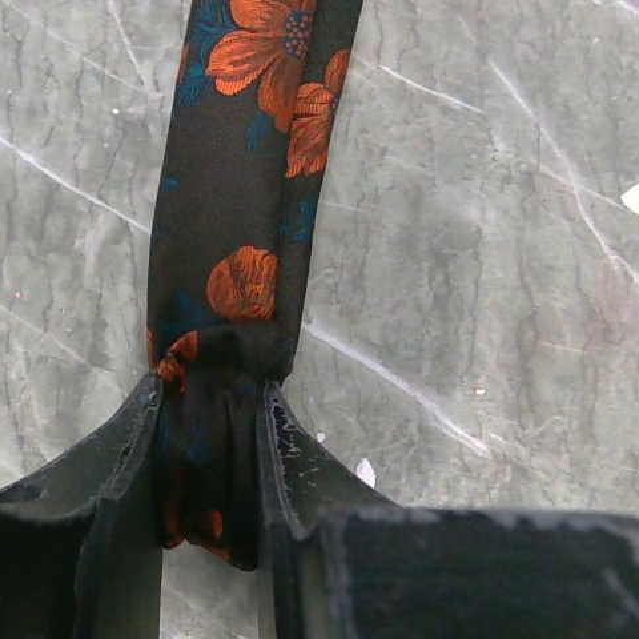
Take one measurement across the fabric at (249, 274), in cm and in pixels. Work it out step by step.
Physical size ≈ 4.2 cm
Edges: (150, 256), (304, 285)
Apparent size = √((304 − 150)² + (285 − 256)²) = 157 px
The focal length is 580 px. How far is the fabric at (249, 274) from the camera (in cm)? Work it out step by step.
Distance = focal length × physical size ÷ apparent size = 580 × 4.2 ÷ 157 = 15.5 cm
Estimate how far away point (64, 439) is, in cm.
15.7
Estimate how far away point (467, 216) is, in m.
0.158
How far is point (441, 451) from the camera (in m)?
0.152
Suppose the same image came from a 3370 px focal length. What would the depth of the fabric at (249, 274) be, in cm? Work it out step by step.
Distance = focal length × physical size ÷ apparent size = 3370 × 4.2 ÷ 157 = 90.2 cm
